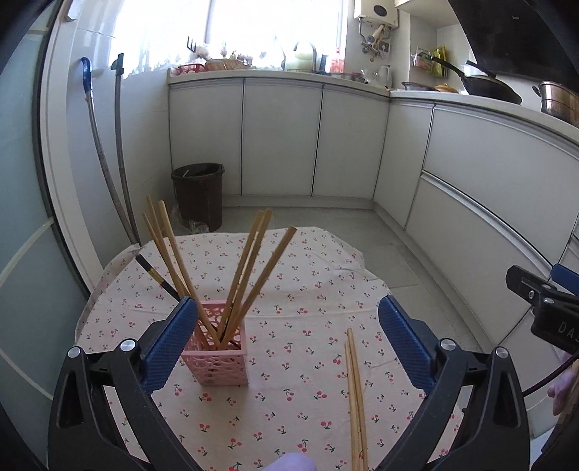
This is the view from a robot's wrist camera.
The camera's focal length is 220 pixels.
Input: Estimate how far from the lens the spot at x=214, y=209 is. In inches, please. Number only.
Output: 39.1
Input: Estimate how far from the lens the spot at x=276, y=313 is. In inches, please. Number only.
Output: 14.2
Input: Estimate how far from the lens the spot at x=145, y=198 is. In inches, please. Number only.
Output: 31.7
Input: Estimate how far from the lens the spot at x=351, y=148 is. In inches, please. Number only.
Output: 45.1
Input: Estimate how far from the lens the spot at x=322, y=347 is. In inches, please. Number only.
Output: 12.1
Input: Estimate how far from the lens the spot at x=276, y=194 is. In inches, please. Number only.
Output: 49.4
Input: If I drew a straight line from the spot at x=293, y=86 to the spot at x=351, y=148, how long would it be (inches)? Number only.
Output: 18.3
